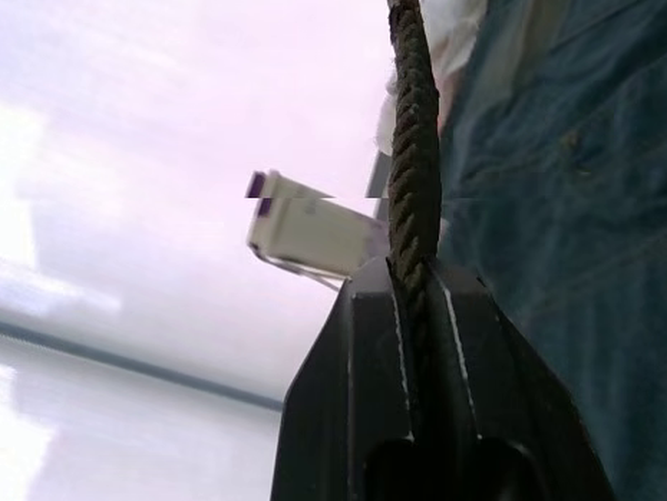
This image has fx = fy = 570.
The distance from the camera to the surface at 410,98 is 10.6 centimeters.
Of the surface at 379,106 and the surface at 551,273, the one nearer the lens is the surface at 551,273.
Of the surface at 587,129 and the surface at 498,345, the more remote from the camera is the surface at 587,129.
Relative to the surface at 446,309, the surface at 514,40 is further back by 40.8 centimeters.
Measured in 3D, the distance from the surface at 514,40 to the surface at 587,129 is 22.8 centimeters.
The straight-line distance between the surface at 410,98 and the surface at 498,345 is 5.6 centimeters.
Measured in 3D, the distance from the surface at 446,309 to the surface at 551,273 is 24.6 centimeters.
